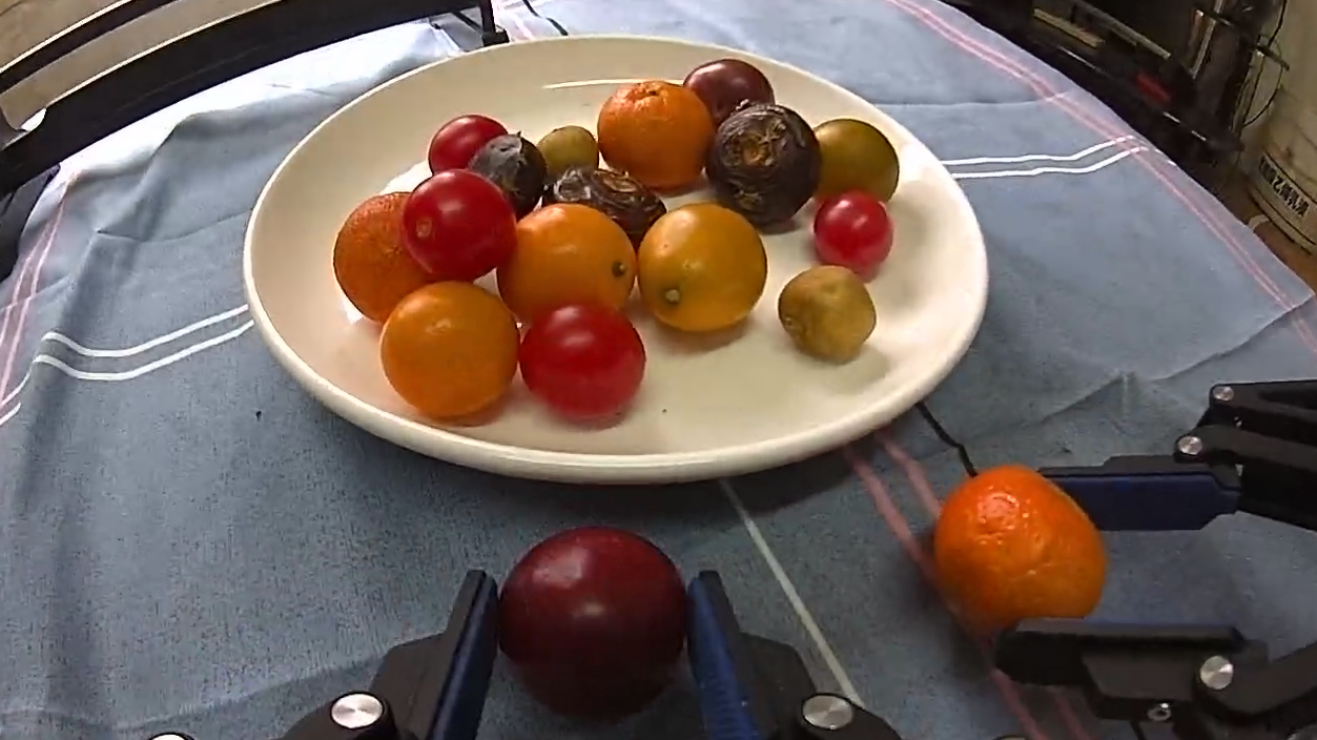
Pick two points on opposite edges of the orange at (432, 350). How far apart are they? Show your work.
Real size ~ 3.4 cm
Edges: (379, 350), (517, 350)
Apparent size = 517 - 379 = 138 px
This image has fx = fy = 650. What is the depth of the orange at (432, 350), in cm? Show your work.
Depth = focal length * real size / apparent size = 650 * 3.4 / 138 = 16.0 cm
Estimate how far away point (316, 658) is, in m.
0.137
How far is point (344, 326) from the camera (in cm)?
18.6
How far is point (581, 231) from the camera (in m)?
0.168
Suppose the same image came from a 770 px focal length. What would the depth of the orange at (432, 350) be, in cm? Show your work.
Depth = focal length * real size / apparent size = 770 * 3.4 / 138 = 19.0 cm
